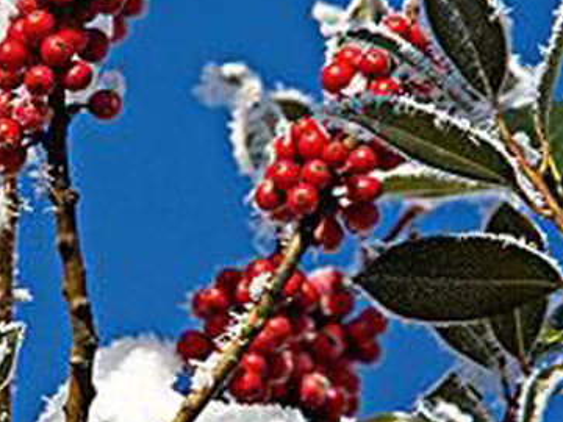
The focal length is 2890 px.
[INFO] camera-to-green leaf seen at (x=457, y=277) distance: 34.7 inches
[INFO] 3D distance between the spot at pixel (x=335, y=143) and the green leaf seen at (x=457, y=277): 2.5 inches
[INFO] the spot at pixel (x=127, y=360)–the spot at pixel (x=301, y=175) distance: 6.1 inches
[INFO] sensor-to-spot at pixel (x=127, y=360) distance: 38.7 inches
[INFO] estimated depth of the spot at pixel (x=443, y=158): 33.8 inches
[INFO] distance camera to the spot at pixel (x=301, y=175): 33.4 inches
